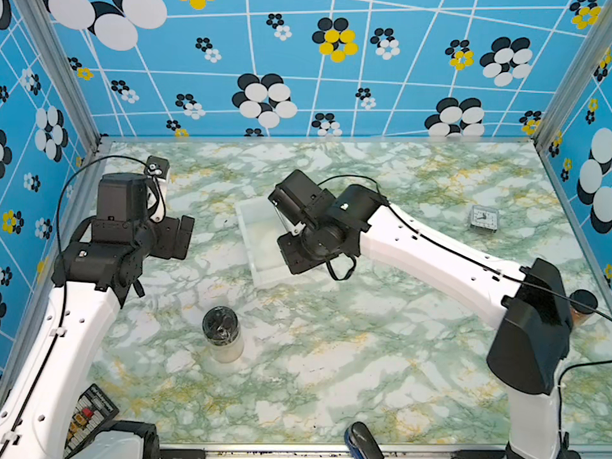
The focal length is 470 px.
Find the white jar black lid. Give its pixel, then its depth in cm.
(221, 326), 79.7 cm
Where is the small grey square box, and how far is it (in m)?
(486, 218), 1.041 m
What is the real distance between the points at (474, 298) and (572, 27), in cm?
79.2
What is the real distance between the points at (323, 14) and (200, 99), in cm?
37.6
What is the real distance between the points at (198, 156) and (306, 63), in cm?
35.9
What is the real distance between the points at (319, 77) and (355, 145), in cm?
20.5
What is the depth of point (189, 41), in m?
1.053
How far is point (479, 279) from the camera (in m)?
0.502
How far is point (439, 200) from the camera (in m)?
1.100
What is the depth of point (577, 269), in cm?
98.7
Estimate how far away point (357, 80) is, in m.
1.137
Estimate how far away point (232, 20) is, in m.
1.016
